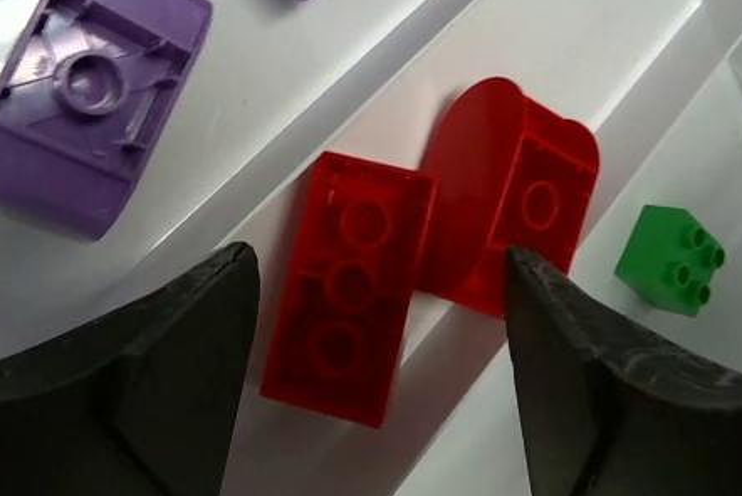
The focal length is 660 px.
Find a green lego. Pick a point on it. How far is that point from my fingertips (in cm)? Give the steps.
Where the fingertips would meet: at (378, 260), depth: about 14.9 cm
Green lego: at (670, 259), depth: about 24.4 cm
Ahead = object depth - fingertip depth = 24.4 - 14.9 = 9.5 cm
Right of the fingertips: about 10.5 cm
Down from the fingertips: about 1.1 cm
Total distance = sqrt(ahead^2 + right^2 + down^2) = sqrt(9.5^2 + 10.5^2 + 1.1^2) = 14.2 cm
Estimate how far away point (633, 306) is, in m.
0.265
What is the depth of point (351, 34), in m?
0.188
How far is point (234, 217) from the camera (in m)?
0.154
